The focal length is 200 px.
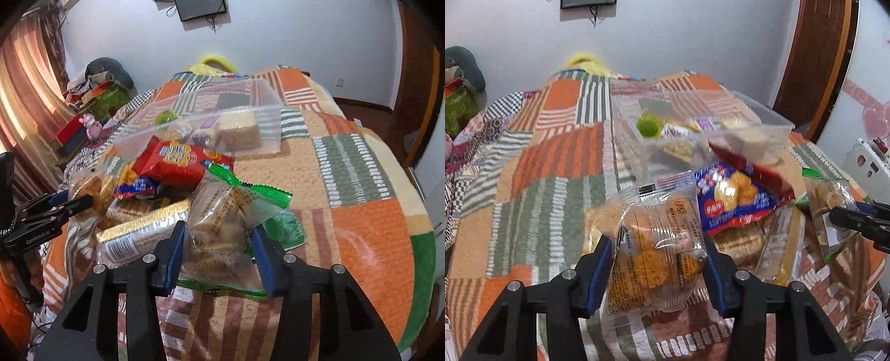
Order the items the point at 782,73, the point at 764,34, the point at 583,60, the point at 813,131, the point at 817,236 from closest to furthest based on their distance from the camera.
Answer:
the point at 817,236
the point at 813,131
the point at 583,60
the point at 764,34
the point at 782,73

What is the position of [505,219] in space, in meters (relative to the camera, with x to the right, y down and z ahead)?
(-0.233, 0.055, 0.209)

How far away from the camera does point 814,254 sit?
0.164 metres

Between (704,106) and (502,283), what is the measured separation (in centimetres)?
43.2

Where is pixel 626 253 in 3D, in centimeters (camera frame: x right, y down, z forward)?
(-2.1, 3.7, 9.4)

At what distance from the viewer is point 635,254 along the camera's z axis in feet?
0.308

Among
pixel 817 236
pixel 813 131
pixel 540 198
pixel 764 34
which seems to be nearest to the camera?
pixel 817 236

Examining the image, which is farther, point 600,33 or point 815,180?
point 600,33

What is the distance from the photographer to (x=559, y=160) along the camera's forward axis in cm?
26.5

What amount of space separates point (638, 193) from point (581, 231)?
0.114 meters

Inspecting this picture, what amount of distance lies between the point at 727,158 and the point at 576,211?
18.1 centimetres

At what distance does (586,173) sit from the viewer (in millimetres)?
257

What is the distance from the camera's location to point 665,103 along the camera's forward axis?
31.9 centimetres

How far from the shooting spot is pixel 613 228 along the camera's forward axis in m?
0.099

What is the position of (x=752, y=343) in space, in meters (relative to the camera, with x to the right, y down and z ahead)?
(0.027, 0.049, 0.040)

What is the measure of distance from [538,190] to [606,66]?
1466 mm

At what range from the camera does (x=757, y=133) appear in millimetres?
236

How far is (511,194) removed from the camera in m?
0.238

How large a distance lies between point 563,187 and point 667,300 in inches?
7.90

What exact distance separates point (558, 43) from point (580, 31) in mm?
183

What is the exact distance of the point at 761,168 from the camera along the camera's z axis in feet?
0.547

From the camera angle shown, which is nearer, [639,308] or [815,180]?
[639,308]

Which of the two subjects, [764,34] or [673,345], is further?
[764,34]
